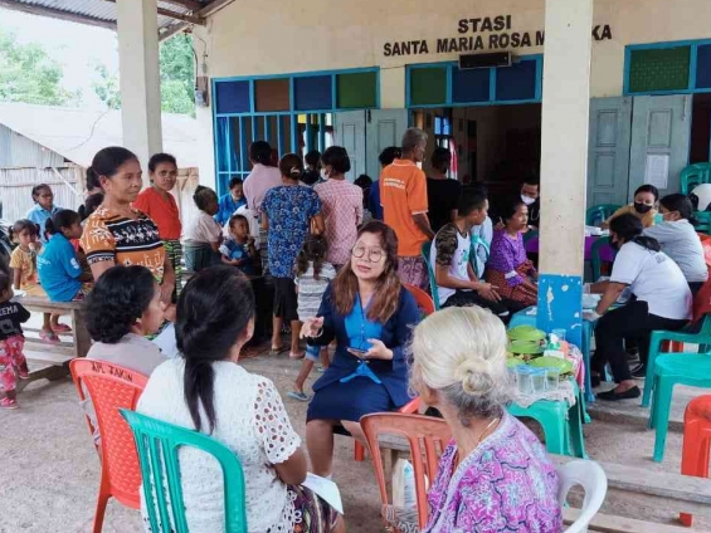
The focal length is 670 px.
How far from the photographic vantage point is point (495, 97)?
8176mm

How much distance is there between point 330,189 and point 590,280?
247cm

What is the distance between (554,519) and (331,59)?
27.9 ft

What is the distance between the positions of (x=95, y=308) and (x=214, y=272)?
31.9 inches

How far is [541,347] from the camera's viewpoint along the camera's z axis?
10.3ft

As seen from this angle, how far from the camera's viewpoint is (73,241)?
505 centimetres

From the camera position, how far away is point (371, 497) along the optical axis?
3050 mm

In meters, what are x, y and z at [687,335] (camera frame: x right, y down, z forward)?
(1.92, 0.40, 3.90)

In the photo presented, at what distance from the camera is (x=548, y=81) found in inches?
152

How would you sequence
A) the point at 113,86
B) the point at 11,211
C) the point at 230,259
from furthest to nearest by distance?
the point at 113,86, the point at 11,211, the point at 230,259

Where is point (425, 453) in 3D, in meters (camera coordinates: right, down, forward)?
(0.20, 0.53, 1.92)

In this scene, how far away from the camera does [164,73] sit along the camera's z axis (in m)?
25.3

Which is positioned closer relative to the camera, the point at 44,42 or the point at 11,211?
the point at 11,211

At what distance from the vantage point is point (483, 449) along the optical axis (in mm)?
1418

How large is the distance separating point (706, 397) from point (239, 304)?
81.1 inches

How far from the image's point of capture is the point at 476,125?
1136 centimetres

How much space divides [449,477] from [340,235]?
136 inches

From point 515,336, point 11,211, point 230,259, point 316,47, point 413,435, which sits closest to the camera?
point 413,435

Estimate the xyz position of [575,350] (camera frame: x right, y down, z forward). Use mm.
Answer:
(1091, 413, 3344)

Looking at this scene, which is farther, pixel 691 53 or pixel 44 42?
pixel 44 42

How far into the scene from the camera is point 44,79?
28025 millimetres

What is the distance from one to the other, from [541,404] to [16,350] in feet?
10.6

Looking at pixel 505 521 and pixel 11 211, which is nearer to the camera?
pixel 505 521
